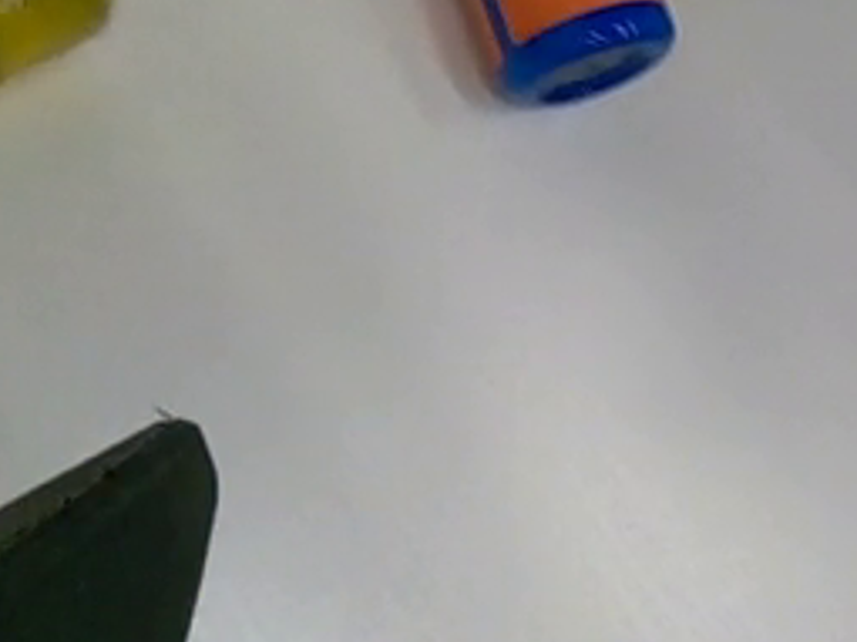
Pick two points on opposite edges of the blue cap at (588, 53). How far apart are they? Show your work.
Real size: about 5.3 cm
Endpoints: (507, 92), (668, 16)
Size in the image = sqrt((668 - 507)^2 + (92 - 16)^2) = 178 px
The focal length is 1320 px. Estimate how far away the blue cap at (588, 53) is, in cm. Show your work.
Distance from the camera = focal length * real size / size in the image = 1320 * 5.3 / 178 = 39.3 cm
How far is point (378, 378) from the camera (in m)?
0.37
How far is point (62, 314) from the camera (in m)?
0.33
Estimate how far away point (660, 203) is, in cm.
43.2
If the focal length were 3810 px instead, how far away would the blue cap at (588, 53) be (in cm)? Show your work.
Distance from the camera = focal length * real size / size in the image = 3810 * 5.3 / 178 = 113.4 cm
